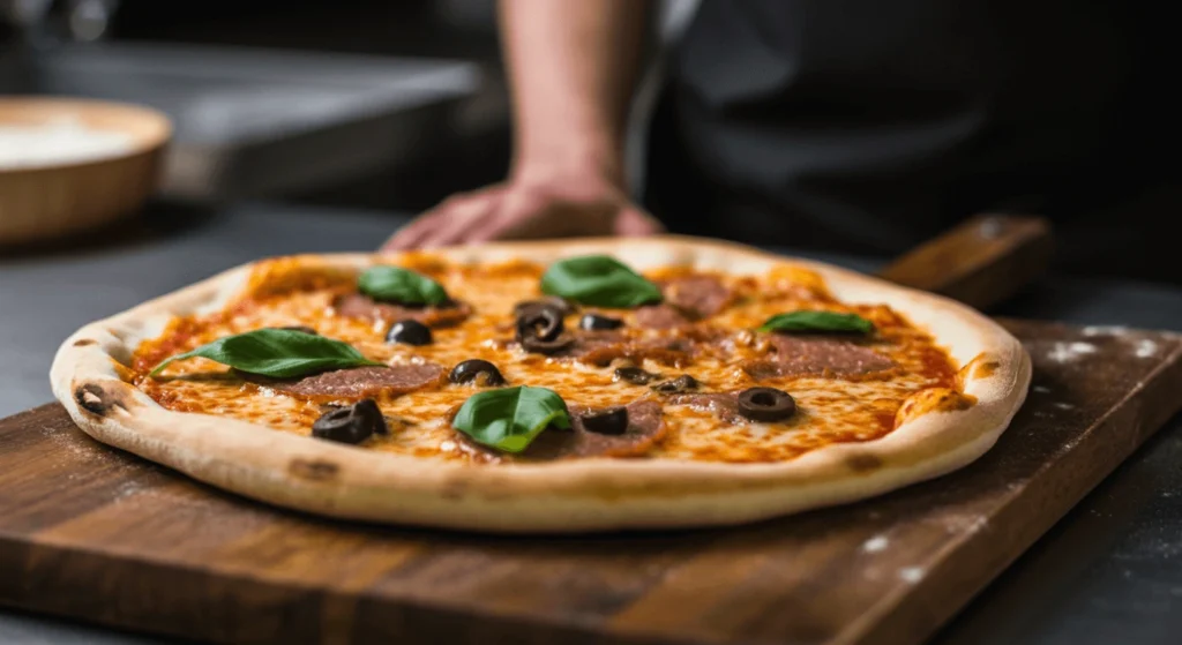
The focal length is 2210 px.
What's the real length of the black olive slice near (351, 424), longest dimension (centimetres)? Round it.

2 cm

I need to know which is larger in reality, the pepperoni slice near (358, 382) or the pizza near (547, 385).
A) the pepperoni slice
B) the pizza

B)

What would a ruler say the pizza crust is, lengthwise?
A) 43 cm
B) 67 cm
C) 27 cm

C)

